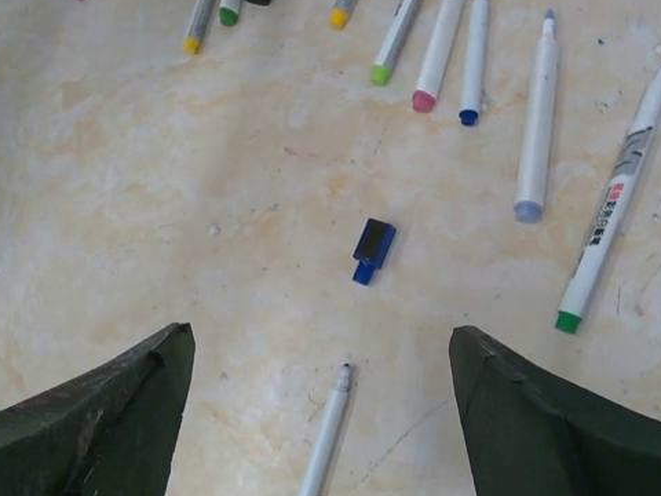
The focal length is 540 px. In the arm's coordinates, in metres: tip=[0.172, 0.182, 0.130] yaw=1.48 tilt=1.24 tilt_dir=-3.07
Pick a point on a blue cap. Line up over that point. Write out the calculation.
Blue cap: pixel (528, 212)
Going straight down, the gripper lands at: (435, 390)
Gap right in the image: about 0.051 m
Gap up in the image: about 0.077 m
Image right, in the arm's axes = (cos(yaw), sin(yaw)) = (cos(1.48), sin(1.48)) = (0.091, 0.996)
Image up, in the arm's axes = (-sin(yaw), cos(yaw)) = (-0.996, 0.091)
Move = gap right * image right + gap up * image up = 0.051 * (0.091, 0.996) + 0.077 * (-0.996, 0.091) = (-0.072, 0.058) m
New position = tip + move = (0.172, 0.182) + (-0.072, 0.058) = (0.100, 0.240) m
Length of the move = sqrt((-0.072)^2 + 0.058^2) = 0.092 m
Lined up before moving (within 0.02 m)? 0.092 >= 0.02, so no
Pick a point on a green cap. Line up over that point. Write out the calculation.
Green cap: pixel (568, 323)
Going straight down, the gripper lands at: (435, 390)
Gap right in the image: about 0.062 m
Gap up in the image: about 0.025 m
Image right, in the arm's axes = (cos(yaw), sin(yaw)) = (cos(1.48), sin(1.48)) = (0.091, 0.996)
Image up, in the arm's axes = (-sin(yaw), cos(yaw)) = (-0.996, 0.091)
Move = gap right * image right + gap up * image up = 0.062 * (0.091, 0.996) + 0.025 * (-0.996, 0.091) = (-0.019, 0.064) m
New position = tip + move = (0.172, 0.182) + (-0.019, 0.064) = (0.153, 0.246) m
Length of the move = sqrt((-0.019)^2 + 0.064^2) = 0.067 m
Lined up before moving (within 0.02 m)? 0.067 >= 0.02, so no
